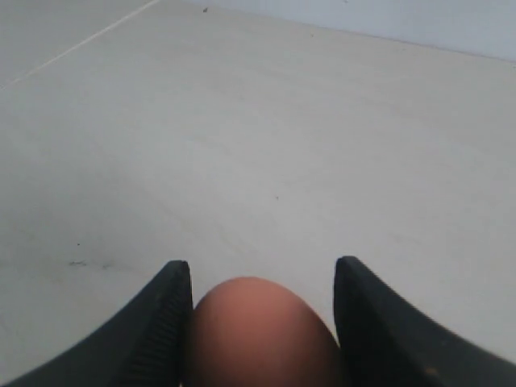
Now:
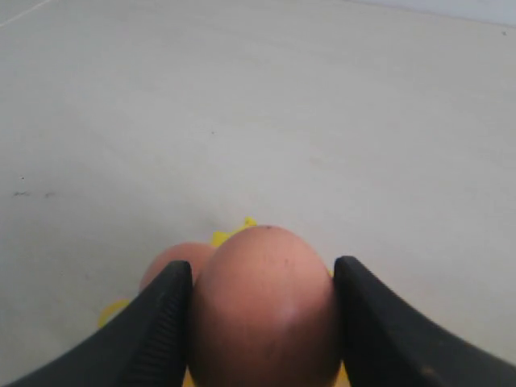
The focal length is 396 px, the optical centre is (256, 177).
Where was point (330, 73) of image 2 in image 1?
[398, 128]
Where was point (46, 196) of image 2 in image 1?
[104, 268]
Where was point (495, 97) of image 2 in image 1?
out of view
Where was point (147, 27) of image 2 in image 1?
[194, 69]
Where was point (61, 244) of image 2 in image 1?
hidden
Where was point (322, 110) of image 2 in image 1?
[395, 173]
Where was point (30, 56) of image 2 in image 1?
[75, 101]
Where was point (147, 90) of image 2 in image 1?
[200, 144]
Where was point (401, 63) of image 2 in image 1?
[479, 118]
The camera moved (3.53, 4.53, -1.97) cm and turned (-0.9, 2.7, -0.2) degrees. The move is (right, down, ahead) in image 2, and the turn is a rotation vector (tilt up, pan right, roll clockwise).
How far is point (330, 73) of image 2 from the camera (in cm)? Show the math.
Match in image 1: (398, 128)
Lens distortion: small
Without the rotation = (398, 128) rotated by (0.9, -2.7, 0.2) degrees = (378, 123)
Disparity in y = 123 - 73 = 50 px
Pixels from centre = 123 - 177 = -54 px
Depth = (focal length · move down - pixels from centre · move ahead) / disparity = (396 · 4.53 - (-54) · (-1.97)) / 50 = (1793.88 - 106.38) / 50 = 1687.5 / 50 = 33.8 cm
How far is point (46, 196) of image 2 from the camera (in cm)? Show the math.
Match in image 1: (104, 268)
Lens distortion: small
Without the rotation = (104, 268) rotated by (0.9, -2.7, 0.2) degrees = (82, 263)
Disparity in y = 263 - 196 = 67 px
Pixels from centre = 263 - 177 = 86 px
Depth = (focal length · move down - pixels from centre · move ahead) / disparity = (396 · 4.53 - 86 · (-1.97)) / 67 = (1793.88 - (-169.42)) / 67 = 1963.3 / 67 = 29.3 cm
